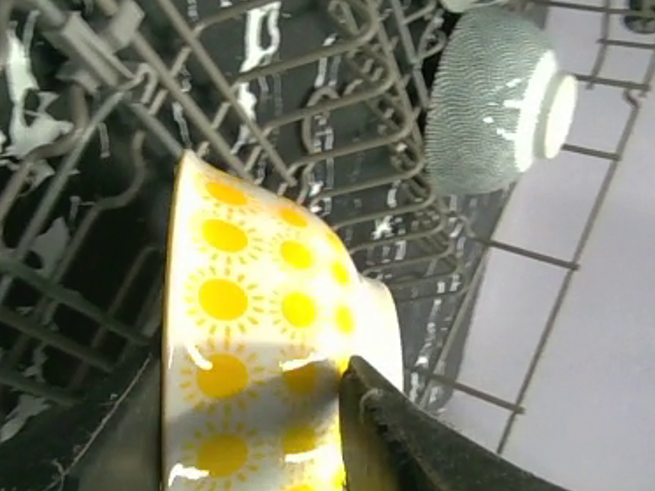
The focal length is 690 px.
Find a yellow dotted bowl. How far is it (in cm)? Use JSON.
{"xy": [269, 302], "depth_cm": 14.4}
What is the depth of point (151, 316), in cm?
24.6
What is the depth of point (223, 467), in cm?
13.7
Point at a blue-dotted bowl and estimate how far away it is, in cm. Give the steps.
Location: (504, 99)
Opposite edges: (487, 192), (518, 14)
Size in pixels = √((518 − 487)² + (192 − 14)²) = 181 px
Actual size ≈ 10.0 cm
Depth = focal length × actual size / size in pixels = 690 × 10.0 / 181 = 38.1 cm
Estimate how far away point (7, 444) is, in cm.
9.4
